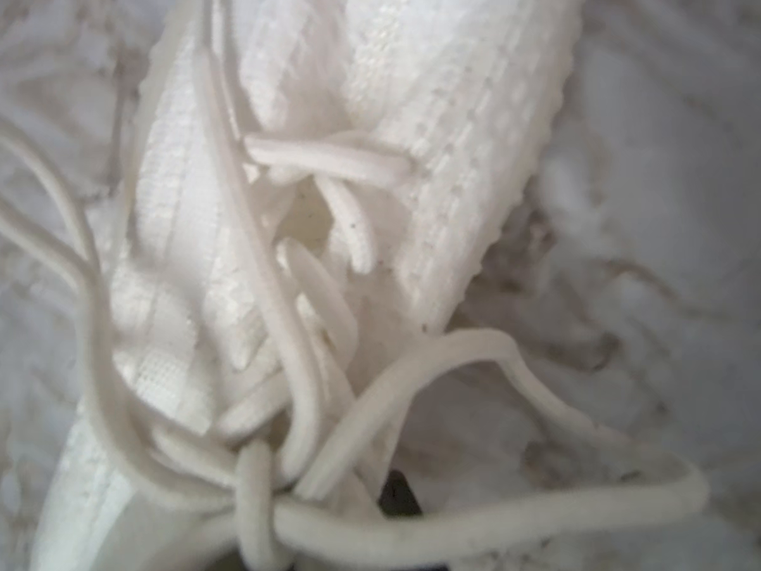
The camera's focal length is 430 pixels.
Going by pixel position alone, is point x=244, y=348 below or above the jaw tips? above
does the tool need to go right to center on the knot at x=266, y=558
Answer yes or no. no
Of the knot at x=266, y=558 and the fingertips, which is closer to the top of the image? the fingertips
